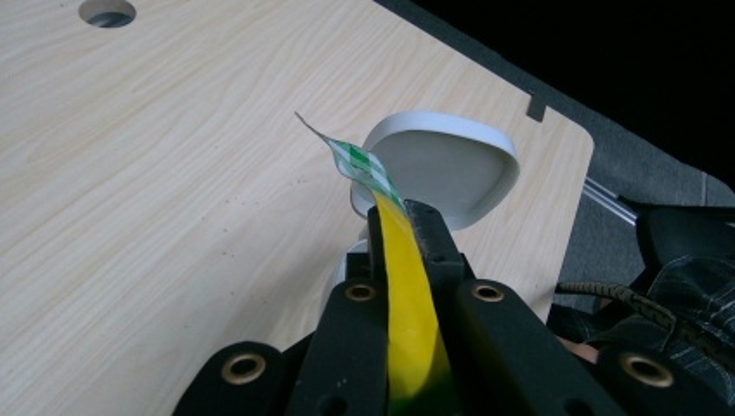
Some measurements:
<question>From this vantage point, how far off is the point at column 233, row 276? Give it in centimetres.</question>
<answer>28.1 centimetres</answer>
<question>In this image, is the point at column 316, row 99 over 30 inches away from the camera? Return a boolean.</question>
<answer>false</answer>
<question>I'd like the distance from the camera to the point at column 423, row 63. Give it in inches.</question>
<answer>17.9 inches</answer>
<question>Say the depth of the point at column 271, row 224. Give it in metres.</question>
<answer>0.308 metres</answer>
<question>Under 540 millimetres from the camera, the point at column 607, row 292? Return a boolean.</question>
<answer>true</answer>
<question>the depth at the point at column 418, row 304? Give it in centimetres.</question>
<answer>7.1 centimetres</answer>
